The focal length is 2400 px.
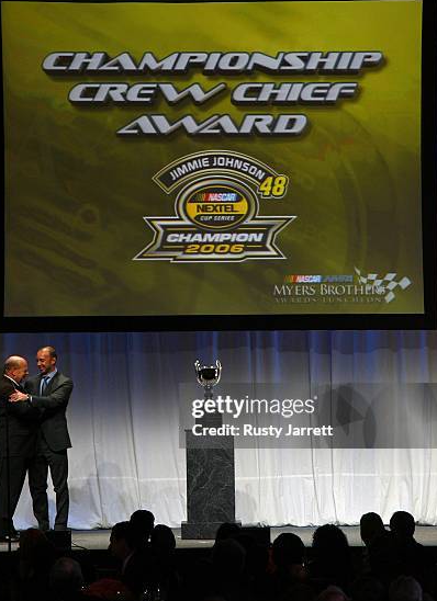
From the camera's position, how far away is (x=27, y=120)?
17.5 meters

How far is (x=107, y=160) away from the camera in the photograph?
17.5 meters

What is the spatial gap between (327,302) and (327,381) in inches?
47.7

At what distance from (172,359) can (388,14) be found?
10.3ft

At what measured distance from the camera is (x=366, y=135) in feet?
57.7

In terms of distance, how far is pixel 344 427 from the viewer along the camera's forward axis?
18377 millimetres

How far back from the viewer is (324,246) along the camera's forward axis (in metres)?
17.5

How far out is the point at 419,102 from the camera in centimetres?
1755

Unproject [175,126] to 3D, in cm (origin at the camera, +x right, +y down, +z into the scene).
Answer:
(-32, -128, 1758)

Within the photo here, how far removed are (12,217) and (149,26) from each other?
1720mm

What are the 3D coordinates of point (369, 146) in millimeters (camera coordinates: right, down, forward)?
(1108, -1132, 17599)

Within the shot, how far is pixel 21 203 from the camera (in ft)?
57.3

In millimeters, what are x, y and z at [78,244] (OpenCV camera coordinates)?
(-1022, -413, 17497)

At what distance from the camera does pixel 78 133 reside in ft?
57.5

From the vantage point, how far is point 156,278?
17452 mm

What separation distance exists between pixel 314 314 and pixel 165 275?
113 centimetres

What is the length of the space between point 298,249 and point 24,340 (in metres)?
2.35

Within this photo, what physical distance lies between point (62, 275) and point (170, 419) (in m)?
1.69
